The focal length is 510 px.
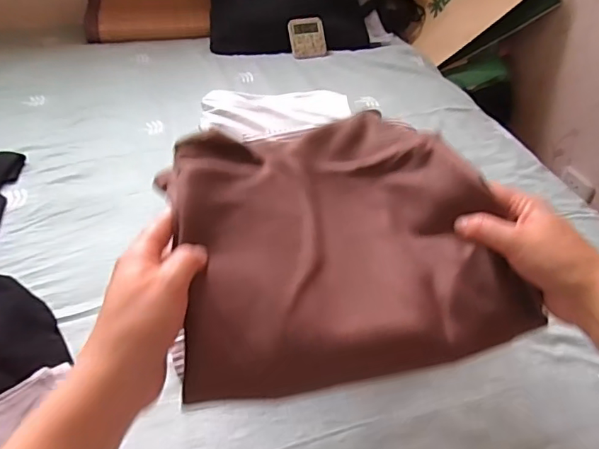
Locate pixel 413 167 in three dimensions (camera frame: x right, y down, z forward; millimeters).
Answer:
(98, -49, 432)

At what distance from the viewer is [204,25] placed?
45.28 inches

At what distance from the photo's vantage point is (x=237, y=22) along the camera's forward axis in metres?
1.118

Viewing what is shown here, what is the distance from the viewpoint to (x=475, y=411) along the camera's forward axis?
0.463 metres

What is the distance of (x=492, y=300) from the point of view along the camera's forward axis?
37.8cm

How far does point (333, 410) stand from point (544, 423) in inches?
7.47

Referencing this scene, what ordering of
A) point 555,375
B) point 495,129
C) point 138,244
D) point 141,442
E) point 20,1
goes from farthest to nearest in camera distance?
point 20,1 > point 495,129 > point 555,375 > point 141,442 > point 138,244

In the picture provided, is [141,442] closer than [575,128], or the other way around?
[141,442]

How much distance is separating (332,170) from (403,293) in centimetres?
13.1

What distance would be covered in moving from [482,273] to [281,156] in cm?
19.4

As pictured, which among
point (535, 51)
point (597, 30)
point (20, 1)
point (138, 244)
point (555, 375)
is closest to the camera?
point (138, 244)

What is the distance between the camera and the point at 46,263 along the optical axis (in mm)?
599

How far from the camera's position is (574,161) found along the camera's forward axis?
3.439 ft

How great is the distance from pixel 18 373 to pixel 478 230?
0.409m

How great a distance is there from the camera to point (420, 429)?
0.452m

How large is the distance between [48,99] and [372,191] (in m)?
0.734

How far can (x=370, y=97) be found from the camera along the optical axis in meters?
0.926

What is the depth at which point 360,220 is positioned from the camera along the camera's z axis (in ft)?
1.410

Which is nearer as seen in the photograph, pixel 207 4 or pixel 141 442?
pixel 141 442

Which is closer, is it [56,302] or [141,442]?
[141,442]

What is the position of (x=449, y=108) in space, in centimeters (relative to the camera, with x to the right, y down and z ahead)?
(26.6, -20.5, 88.4)

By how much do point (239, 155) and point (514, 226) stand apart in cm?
22.4

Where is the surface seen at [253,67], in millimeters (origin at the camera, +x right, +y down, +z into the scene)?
(-93, -318, 1025)
